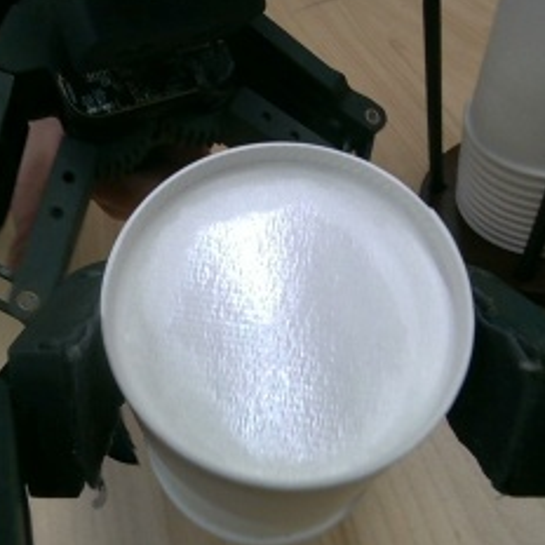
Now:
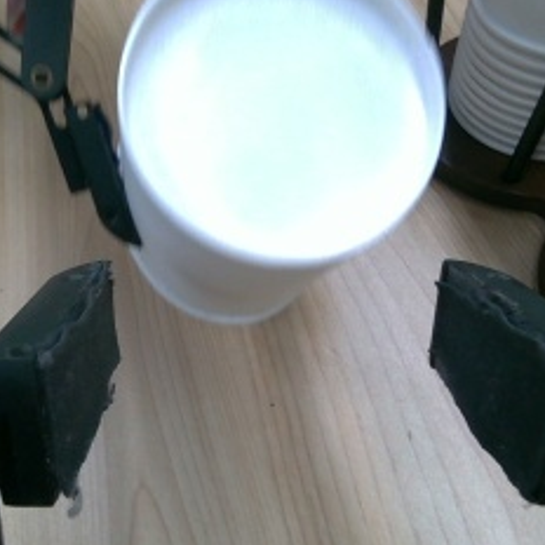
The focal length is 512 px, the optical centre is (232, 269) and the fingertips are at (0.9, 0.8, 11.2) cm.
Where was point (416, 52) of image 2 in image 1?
[423, 225]
